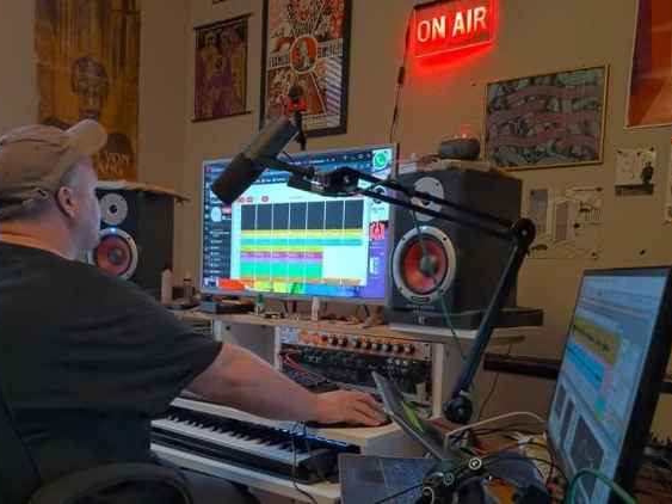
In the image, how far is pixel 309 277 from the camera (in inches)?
66.4

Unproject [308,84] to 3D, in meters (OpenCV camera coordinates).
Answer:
(-0.10, -0.63, 2.14)

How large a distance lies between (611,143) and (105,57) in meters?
1.86

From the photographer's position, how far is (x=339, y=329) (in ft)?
4.95

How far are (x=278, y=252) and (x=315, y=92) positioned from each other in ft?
2.31

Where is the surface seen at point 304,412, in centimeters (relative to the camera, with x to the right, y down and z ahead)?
(-7, 34, 121)

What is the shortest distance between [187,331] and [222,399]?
7.0 inches

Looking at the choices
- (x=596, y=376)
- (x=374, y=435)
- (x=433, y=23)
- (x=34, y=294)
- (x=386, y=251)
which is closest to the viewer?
(x=596, y=376)

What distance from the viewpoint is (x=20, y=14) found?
1.98 m

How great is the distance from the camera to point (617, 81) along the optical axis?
1.57 m

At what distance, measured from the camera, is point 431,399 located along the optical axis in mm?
1372

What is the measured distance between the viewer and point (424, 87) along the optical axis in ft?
6.21

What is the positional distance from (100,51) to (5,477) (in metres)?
1.94

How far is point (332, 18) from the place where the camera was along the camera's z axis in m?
2.08

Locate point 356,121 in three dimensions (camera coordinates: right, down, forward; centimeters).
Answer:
(7, -47, 204)

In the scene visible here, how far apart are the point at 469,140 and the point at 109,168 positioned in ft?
5.03

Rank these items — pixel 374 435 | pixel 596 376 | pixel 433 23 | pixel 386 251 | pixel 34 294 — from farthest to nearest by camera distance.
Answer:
pixel 433 23 → pixel 386 251 → pixel 374 435 → pixel 34 294 → pixel 596 376

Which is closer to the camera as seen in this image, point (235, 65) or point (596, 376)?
point (596, 376)

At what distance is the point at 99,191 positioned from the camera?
183cm

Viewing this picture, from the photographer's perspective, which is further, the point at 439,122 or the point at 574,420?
the point at 439,122

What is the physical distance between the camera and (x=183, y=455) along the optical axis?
142 cm

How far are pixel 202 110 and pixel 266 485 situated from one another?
172cm

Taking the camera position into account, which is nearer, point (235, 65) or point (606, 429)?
point (606, 429)
